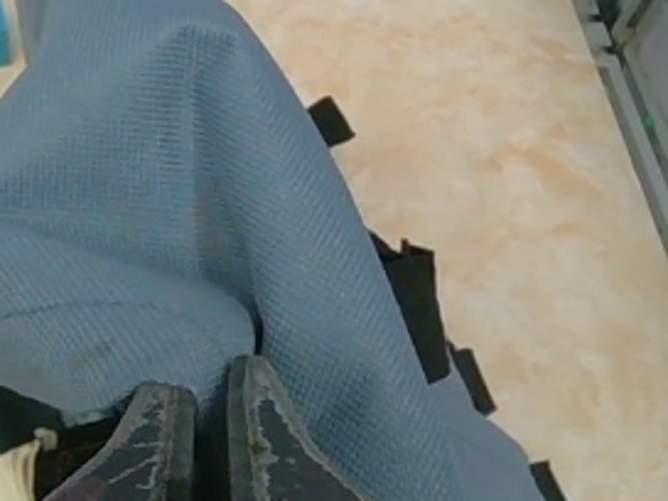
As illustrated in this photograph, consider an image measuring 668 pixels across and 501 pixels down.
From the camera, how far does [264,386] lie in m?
0.127

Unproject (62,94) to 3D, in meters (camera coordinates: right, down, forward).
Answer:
(-0.046, -0.026, 0.175)

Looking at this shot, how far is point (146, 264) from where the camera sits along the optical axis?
16.7cm

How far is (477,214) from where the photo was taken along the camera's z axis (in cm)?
63.5

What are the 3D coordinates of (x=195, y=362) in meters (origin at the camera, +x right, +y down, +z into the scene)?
(-0.019, 0.015, 0.141)

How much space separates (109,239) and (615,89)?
61.6 cm

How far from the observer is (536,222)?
0.641 m

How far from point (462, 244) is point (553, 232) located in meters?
0.058

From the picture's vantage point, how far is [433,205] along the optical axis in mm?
633

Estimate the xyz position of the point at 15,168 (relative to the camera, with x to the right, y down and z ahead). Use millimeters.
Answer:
(-52, -13, 169)

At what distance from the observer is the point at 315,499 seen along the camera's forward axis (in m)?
0.093

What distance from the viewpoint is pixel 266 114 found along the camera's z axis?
17.3 centimetres

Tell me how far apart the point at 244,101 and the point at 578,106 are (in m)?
0.553

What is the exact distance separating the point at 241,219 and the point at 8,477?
0.216 metres

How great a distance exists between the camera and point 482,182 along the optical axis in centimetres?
64.9

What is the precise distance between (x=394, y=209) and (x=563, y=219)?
0.104 meters

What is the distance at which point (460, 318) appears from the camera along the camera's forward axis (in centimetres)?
59.7
